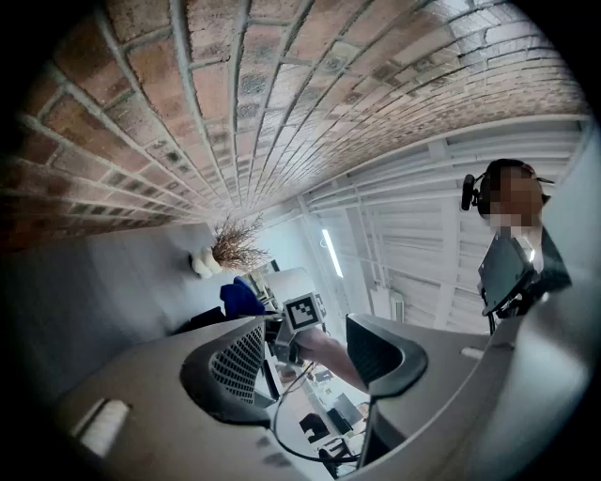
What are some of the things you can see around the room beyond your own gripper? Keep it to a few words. Brick wall, dried branches, ceiling light, person with headset
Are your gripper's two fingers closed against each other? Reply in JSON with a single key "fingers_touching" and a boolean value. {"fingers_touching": false}
Distance of pixel (324, 262) from the lens? Round it. 3.7 m
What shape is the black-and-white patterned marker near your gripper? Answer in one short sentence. The marker is square.
Give an estimate of the distance between pixel (187, 326) and pixel (369, 207). Round it. 2.5 m
How far away does the spot at (241, 297) sit from the point where this was shot? Round it. 0.3 m
